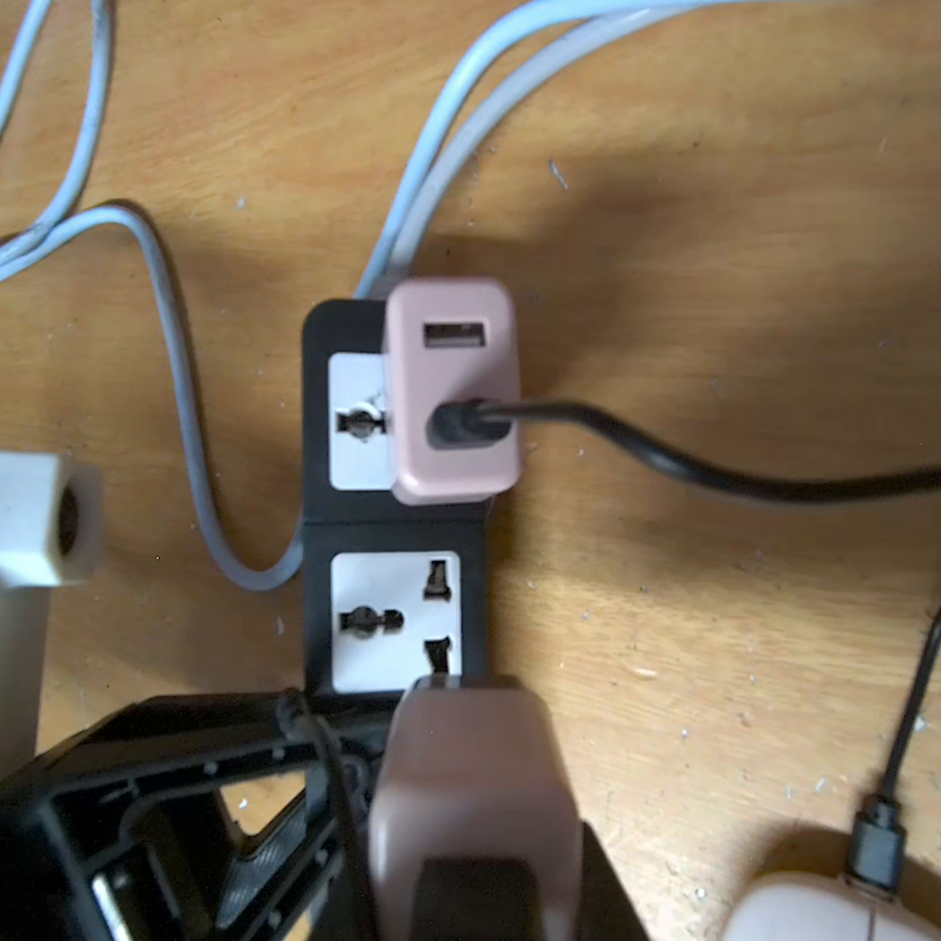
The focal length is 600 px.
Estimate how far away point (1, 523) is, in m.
0.134
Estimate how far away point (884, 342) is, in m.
0.139
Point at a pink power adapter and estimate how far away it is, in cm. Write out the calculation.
Pixel: (446, 318)
Edges: (387, 393), (518, 386)
Span in pixels = √((518 − 387)² + (393 − 386)²) = 131 px
Real span ≈ 2.6 cm
Distance from the camera = focal length × real span / span in pixels = 600 × 2.6 / 131 = 11.9 cm
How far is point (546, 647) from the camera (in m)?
0.179
